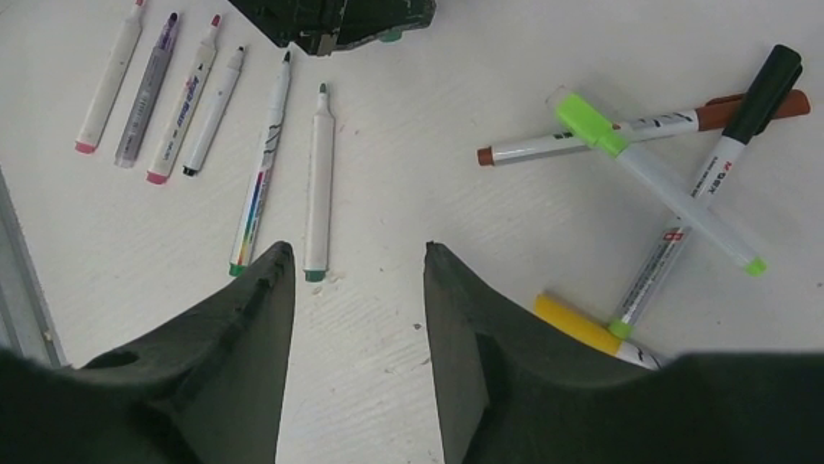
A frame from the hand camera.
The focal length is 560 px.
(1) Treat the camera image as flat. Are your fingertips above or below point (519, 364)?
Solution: above
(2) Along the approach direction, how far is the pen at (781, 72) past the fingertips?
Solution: 0.100 meters
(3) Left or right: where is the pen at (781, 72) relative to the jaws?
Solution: right
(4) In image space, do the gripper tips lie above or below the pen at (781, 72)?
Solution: below
